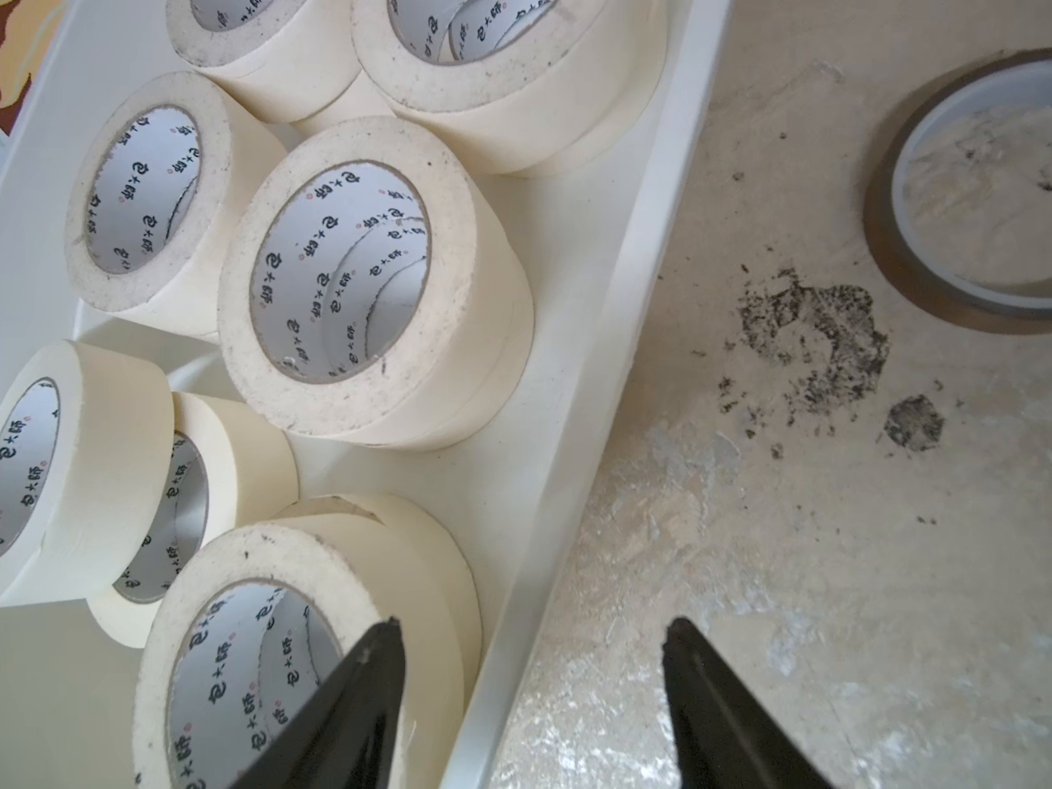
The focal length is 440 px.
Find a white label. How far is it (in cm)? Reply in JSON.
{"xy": [146, 179], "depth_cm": 22.8}
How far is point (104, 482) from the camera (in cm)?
19.9
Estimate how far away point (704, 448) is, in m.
0.183
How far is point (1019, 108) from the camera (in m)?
0.165
